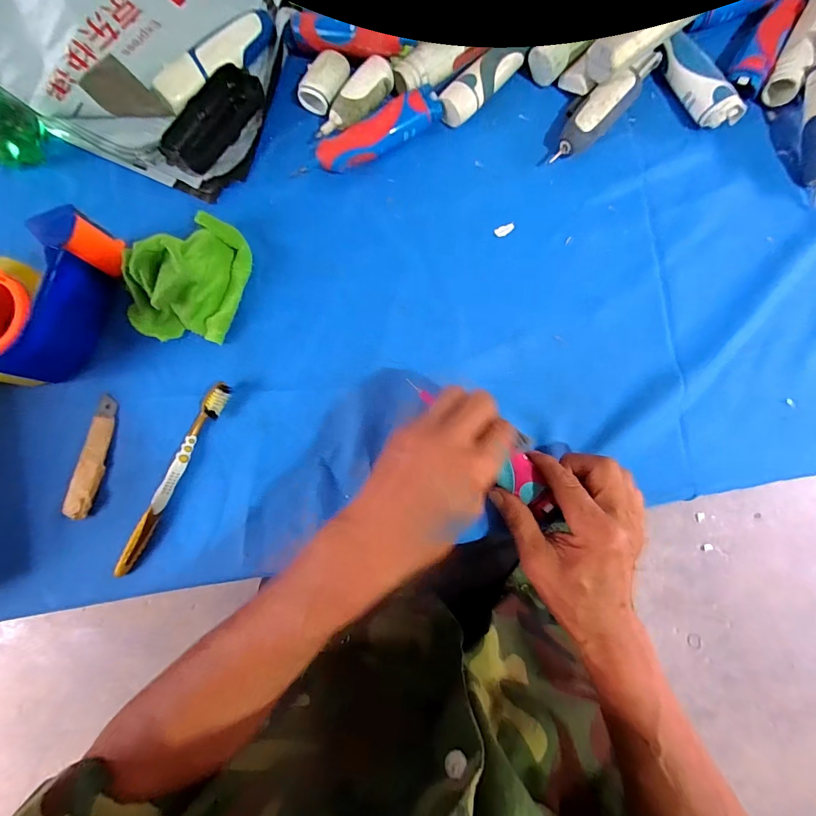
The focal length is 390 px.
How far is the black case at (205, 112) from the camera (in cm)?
38.6
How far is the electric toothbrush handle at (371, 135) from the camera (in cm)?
37.7
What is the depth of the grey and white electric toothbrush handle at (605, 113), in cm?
37.9
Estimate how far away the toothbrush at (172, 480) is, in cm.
34.5
